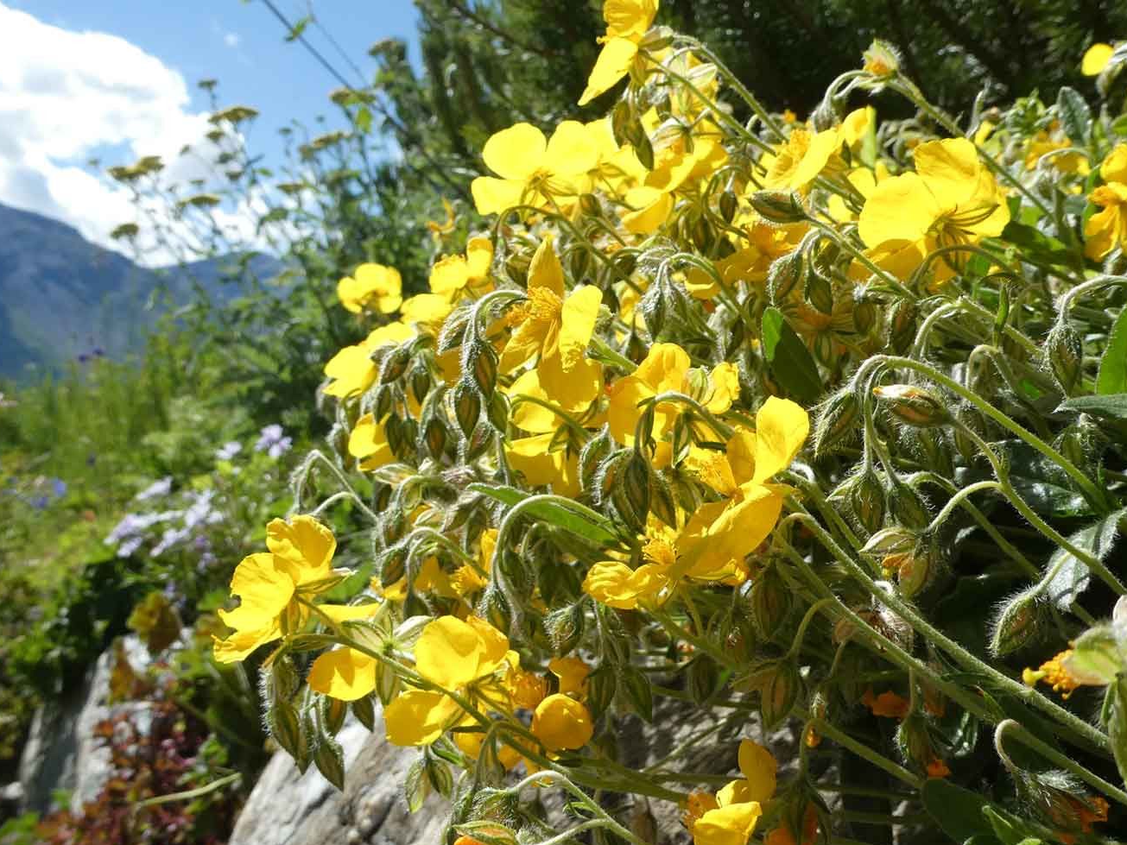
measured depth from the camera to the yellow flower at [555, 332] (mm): 202
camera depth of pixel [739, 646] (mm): 189
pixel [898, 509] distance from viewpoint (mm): 182
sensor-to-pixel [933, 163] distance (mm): 196
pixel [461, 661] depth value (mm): 183
